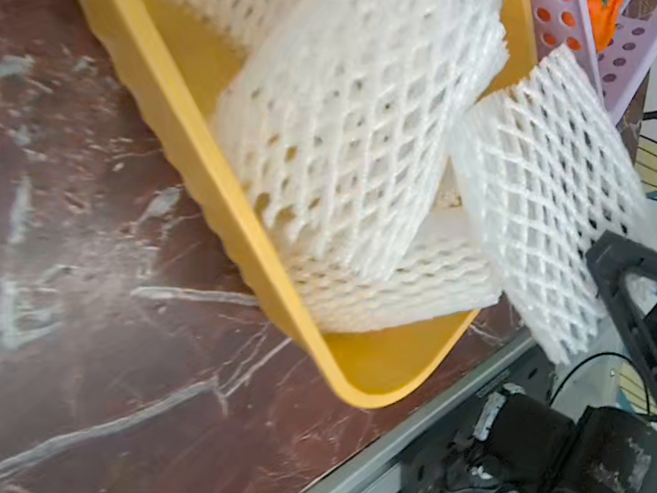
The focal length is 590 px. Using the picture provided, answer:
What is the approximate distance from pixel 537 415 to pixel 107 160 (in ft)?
1.108

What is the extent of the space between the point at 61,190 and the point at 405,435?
262 millimetres

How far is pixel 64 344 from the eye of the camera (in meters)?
0.244

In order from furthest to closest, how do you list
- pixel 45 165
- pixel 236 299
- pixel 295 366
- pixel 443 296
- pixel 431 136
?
1. pixel 295 366
2. pixel 236 299
3. pixel 443 296
4. pixel 45 165
5. pixel 431 136

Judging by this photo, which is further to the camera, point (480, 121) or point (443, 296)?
point (443, 296)

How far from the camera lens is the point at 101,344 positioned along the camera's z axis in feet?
0.829

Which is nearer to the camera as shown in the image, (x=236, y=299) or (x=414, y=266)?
(x=414, y=266)

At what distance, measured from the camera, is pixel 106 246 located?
0.793ft

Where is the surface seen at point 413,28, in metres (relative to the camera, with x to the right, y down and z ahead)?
(0.028, -0.065, 0.184)

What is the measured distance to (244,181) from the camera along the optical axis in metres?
0.193

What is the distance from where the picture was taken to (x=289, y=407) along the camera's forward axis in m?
0.328

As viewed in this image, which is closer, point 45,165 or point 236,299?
point 45,165

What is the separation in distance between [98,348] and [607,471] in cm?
30.0

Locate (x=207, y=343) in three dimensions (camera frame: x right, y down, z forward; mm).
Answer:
(-47, 38, 283)

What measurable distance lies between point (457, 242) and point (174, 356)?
4.95 inches

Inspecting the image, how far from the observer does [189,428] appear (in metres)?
0.290

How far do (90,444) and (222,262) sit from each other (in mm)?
76

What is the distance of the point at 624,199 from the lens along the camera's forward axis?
0.223m

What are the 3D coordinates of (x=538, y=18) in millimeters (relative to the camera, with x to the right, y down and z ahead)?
(112, -115, 291)

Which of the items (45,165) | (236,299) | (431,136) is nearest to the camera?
(431,136)

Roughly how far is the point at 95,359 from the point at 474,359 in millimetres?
273

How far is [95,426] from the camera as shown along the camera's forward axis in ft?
0.857

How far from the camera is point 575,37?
278 millimetres
